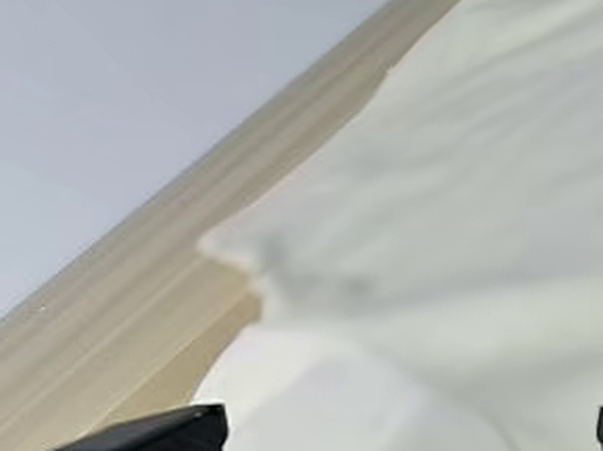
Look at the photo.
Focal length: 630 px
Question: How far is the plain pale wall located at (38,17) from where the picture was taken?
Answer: The camera is 54.8 cm from the plain pale wall located at (38,17).

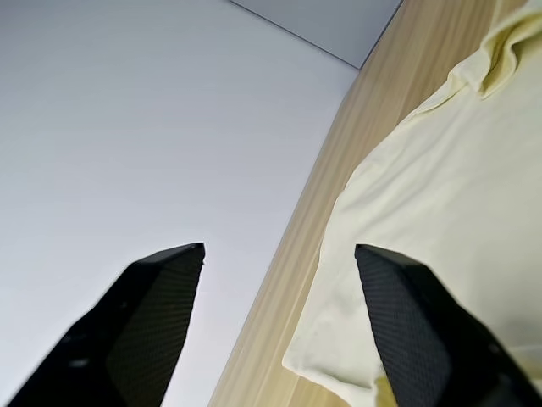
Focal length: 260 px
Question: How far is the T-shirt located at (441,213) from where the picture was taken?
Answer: The camera is 20.4 cm from the T-shirt located at (441,213).

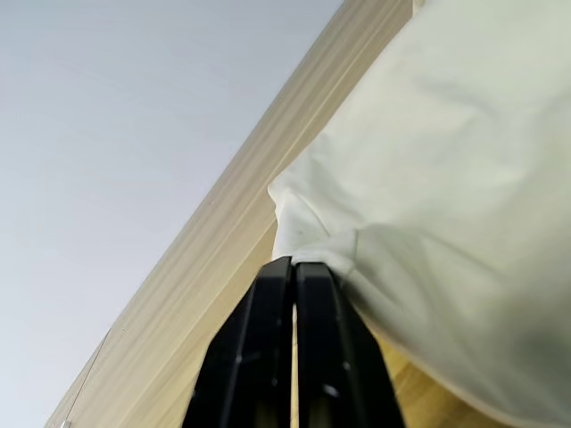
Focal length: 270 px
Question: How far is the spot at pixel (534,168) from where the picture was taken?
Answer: The camera is 12.6 cm from the spot at pixel (534,168).

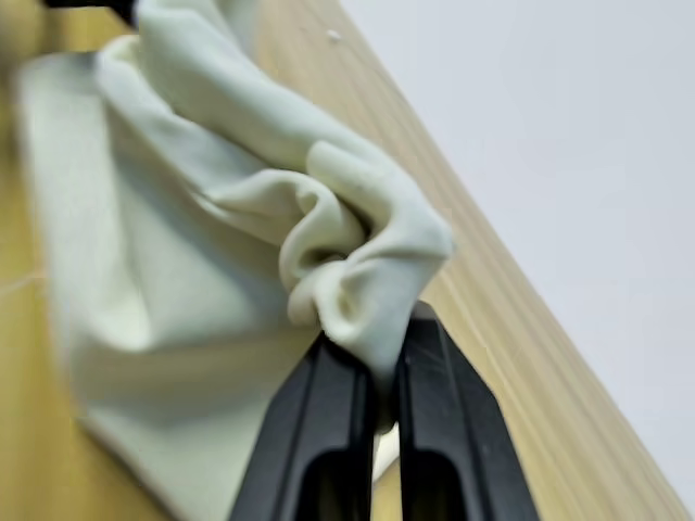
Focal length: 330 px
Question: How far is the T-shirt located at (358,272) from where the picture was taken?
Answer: The camera is 6.2 cm from the T-shirt located at (358,272).

